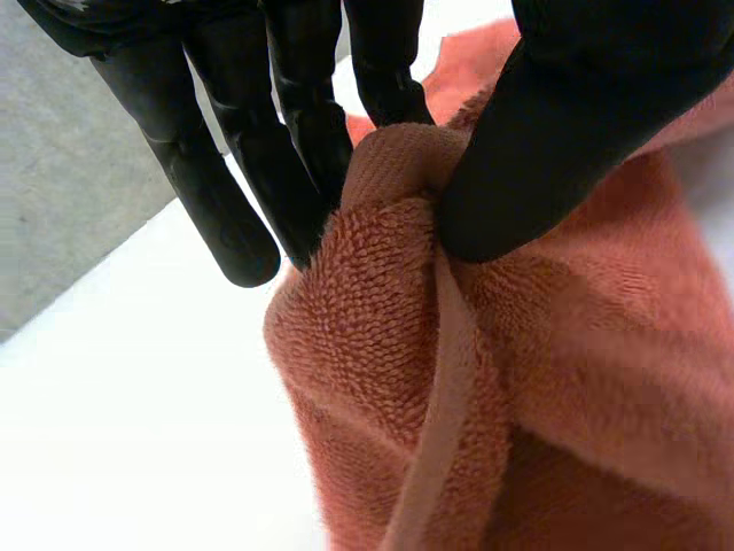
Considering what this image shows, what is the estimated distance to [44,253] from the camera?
600 millimetres

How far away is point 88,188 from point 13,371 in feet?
0.88

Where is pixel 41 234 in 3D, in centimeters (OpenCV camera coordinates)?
(-43.5, -5.9, 59.4)

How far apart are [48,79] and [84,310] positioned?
12.15 inches

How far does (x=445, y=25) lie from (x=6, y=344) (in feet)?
2.24

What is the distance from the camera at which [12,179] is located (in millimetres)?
564

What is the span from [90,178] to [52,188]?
4.7 centimetres

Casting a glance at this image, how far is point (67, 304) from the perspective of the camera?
0.55 m

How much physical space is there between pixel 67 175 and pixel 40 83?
113 mm

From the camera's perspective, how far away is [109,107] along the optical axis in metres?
0.60

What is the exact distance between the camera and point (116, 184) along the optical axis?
2.063ft

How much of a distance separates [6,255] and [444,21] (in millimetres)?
645

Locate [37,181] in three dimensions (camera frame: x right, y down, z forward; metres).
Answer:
(-0.429, -0.126, 0.578)

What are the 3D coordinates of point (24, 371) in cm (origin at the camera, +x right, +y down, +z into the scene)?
(-33.6, 9.0, 43.7)

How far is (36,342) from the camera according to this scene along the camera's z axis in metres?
0.50

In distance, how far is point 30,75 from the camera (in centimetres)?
55.1

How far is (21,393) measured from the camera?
1.301 ft

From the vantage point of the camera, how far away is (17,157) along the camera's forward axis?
1.847 ft
